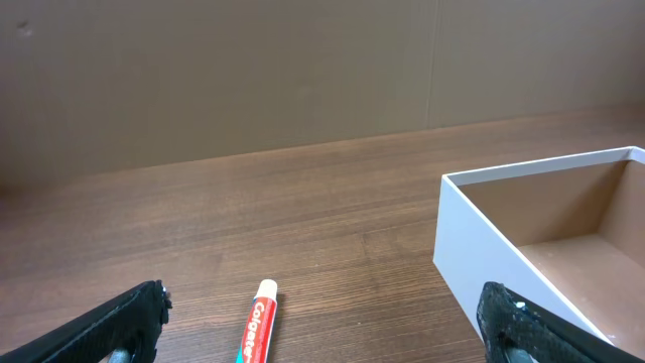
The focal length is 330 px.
- pixel (135, 178) observed depth (inches): 22.2
- pixel (467, 68) observed depth (inches): 23.0
- pixel (394, 273) observed depth (inches): 12.8
- pixel (348, 237) observed depth (inches): 15.0
